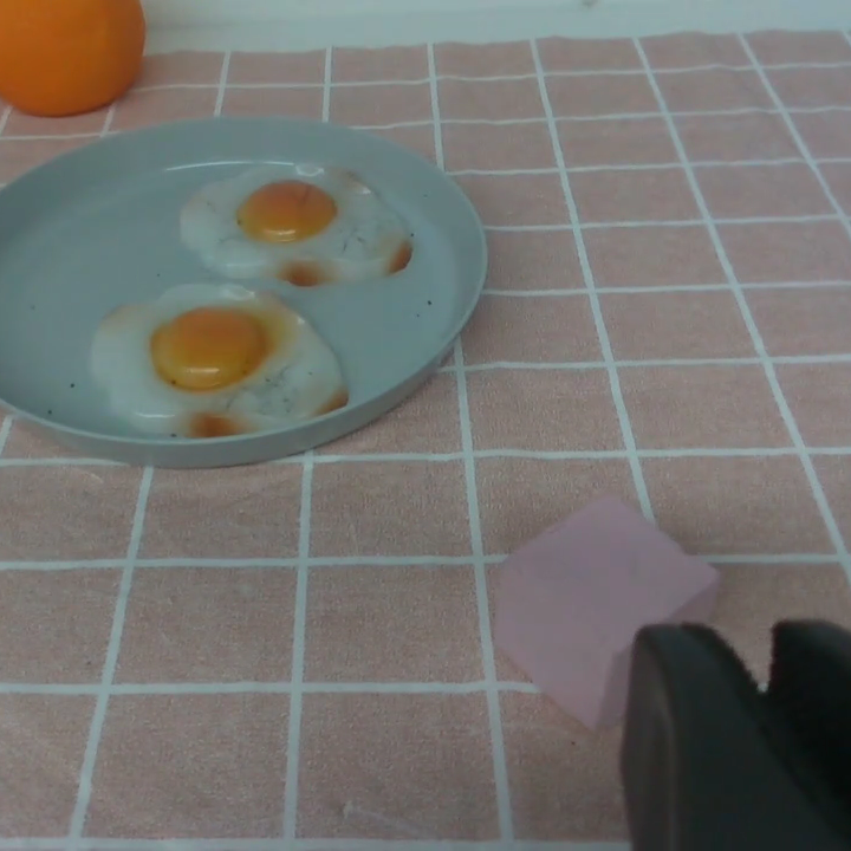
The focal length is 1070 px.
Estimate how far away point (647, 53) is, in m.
0.497
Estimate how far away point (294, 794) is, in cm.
24.6
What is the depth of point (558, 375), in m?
0.343
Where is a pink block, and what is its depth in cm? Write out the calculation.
Position in the image: (590, 597)
Opposite edges: (529, 675), (657, 528)
Apparent span = √((657 − 529)² + (675 − 528)²) = 195 px
Physical span ≈ 4.6 cm
Distance = focal length × physical span / apparent span = 1070 × 4.6 / 195 = 25.2 cm
